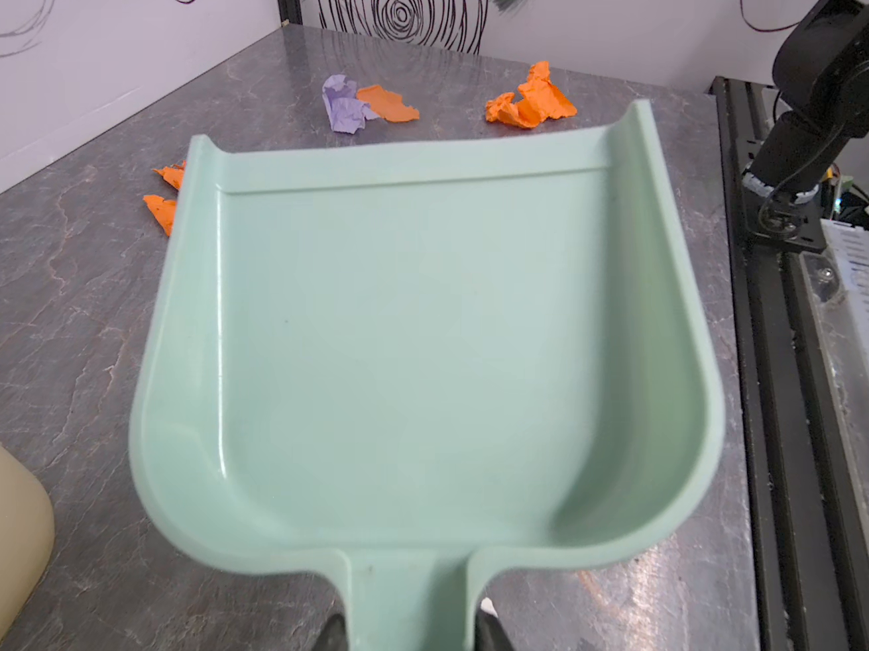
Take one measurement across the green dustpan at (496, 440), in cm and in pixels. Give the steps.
Physical size ~ 12.9 cm
Endpoints: (132, 468), (722, 423)
Apparent size = sqrt((722 - 132)**2 + (468 - 423)**2) = 592 px
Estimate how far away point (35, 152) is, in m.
0.510
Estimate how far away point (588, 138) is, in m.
0.133
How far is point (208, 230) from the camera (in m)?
0.138
